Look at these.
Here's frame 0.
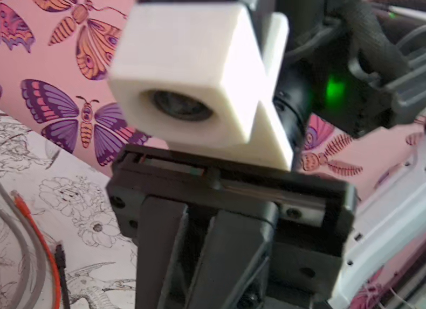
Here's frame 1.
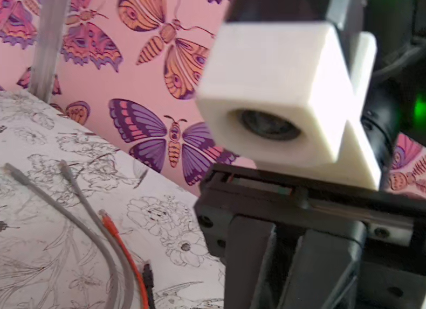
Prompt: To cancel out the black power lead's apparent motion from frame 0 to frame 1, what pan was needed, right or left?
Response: right

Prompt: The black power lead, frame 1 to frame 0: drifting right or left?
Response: left

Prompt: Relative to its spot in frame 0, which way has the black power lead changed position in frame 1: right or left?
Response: right

